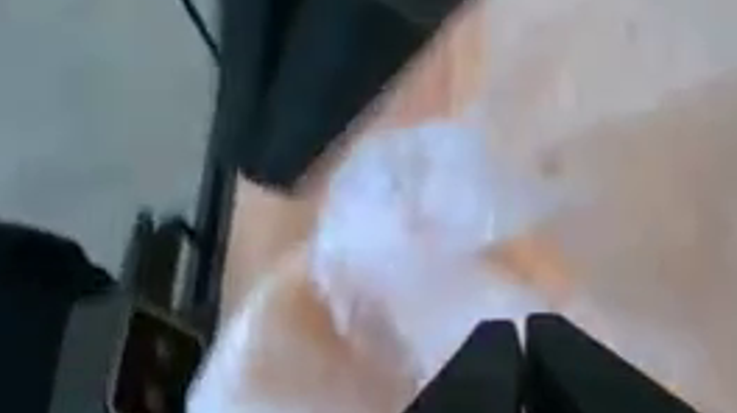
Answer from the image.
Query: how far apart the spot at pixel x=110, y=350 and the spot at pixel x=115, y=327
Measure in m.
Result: 0.008 metres
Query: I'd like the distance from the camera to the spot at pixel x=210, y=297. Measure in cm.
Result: 36.6 centimetres
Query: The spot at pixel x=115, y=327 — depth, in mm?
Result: 311 millimetres
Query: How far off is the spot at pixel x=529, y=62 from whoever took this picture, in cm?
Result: 35.6 centimetres
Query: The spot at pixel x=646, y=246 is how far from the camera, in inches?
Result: 11.7 inches
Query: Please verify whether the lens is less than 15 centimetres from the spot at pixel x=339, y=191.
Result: nope
